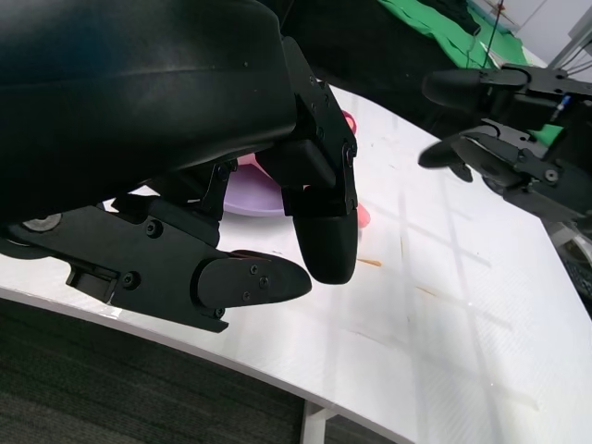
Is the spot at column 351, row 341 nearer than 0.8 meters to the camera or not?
Yes.
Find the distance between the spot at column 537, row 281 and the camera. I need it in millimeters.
544 millimeters.
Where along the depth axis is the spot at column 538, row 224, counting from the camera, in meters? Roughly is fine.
0.67 meters.
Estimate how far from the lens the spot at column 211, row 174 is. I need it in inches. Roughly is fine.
5 inches.
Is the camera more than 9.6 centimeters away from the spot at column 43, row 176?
No.
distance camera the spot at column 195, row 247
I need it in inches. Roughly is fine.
4 inches.
